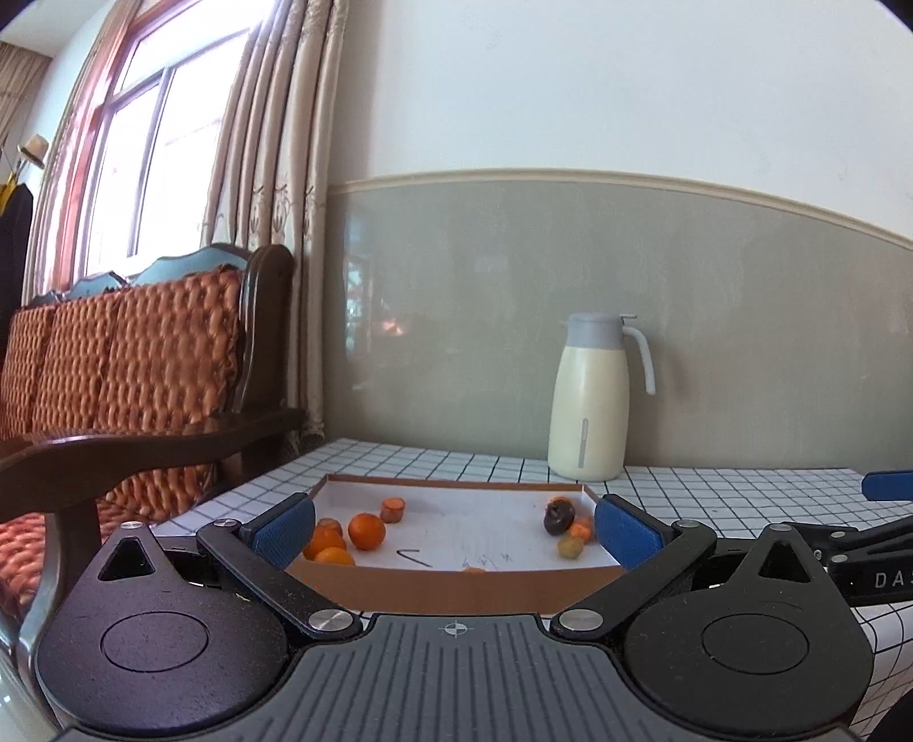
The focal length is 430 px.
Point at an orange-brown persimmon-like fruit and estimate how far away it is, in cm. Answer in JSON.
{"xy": [366, 529], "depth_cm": 41.7}
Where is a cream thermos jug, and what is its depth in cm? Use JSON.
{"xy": [591, 403], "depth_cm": 65.8}
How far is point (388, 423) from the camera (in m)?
0.899
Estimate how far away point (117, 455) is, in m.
0.389
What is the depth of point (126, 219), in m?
1.161
